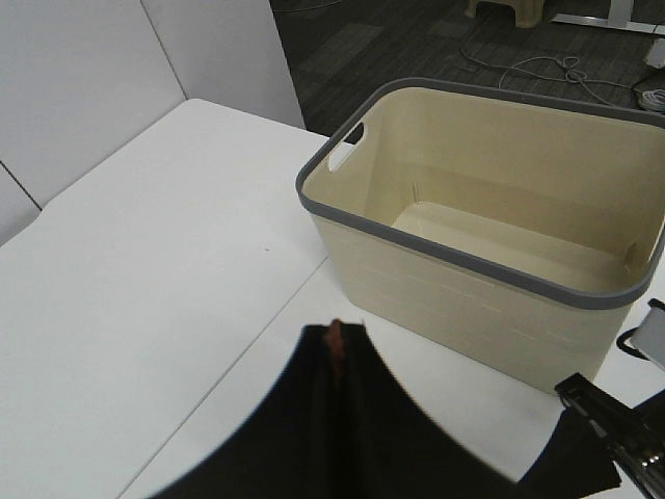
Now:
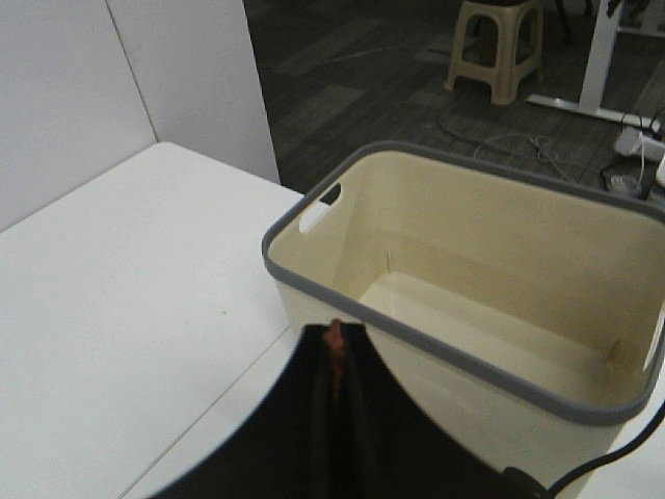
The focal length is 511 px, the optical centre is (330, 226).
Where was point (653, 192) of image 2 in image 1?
out of view
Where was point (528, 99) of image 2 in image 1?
[554, 19]
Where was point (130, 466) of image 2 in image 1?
[202, 383]
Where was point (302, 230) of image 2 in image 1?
[332, 168]
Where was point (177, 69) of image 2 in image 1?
[197, 25]
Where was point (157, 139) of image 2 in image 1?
[186, 97]
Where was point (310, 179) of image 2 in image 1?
[335, 121]
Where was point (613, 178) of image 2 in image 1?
[645, 92]
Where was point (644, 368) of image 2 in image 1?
[648, 260]
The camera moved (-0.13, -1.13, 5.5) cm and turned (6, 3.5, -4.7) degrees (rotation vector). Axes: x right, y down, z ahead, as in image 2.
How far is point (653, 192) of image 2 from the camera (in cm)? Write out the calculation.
Match in image 1: out of view, so can't triangulate
Estimated depth ≈ 165.2 cm
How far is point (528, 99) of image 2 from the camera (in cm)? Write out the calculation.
Match in image 1: (554, 19)
Lens distortion: small
Without the rotation = (554, 19) rotated by (-6, -3.5, 4.7) degrees = (524, 100)
Disparity in x = 524 − 528 = -4 px, too small to triangulate
Estimated depth ≈ 250.1 cm
